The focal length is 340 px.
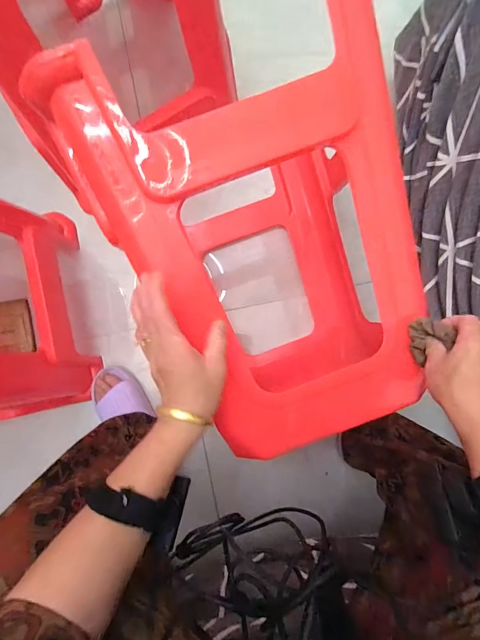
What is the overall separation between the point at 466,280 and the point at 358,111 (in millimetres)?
359

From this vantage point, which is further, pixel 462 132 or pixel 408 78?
pixel 408 78

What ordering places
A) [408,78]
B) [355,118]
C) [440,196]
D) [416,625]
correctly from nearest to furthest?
[416,625], [355,118], [440,196], [408,78]

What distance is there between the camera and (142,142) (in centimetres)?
35.0

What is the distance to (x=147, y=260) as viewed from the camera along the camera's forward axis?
39.6cm

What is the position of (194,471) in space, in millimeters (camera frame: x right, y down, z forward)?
(-96, 323, 703)

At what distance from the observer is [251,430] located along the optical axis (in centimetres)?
42.7

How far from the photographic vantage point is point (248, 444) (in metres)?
0.431

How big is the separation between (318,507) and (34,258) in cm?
74.7

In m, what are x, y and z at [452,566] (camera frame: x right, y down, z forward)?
(0.205, 0.240, 0.319)

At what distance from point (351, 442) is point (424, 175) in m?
0.507

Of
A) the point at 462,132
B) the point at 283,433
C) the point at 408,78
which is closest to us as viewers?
the point at 283,433

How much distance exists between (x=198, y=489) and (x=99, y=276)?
521 mm

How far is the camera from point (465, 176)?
0.538 metres

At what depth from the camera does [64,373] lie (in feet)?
2.186

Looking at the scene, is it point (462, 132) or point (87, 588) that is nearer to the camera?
point (87, 588)

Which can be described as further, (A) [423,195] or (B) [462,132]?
(A) [423,195]

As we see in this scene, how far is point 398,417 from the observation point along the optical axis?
0.568 meters

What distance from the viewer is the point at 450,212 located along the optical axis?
582 millimetres

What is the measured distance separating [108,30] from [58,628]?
108.3 cm

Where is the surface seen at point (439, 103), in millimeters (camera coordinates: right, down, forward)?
(320, -345, 560)

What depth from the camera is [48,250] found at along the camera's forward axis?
60.8 centimetres

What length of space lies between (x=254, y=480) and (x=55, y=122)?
27.61 inches
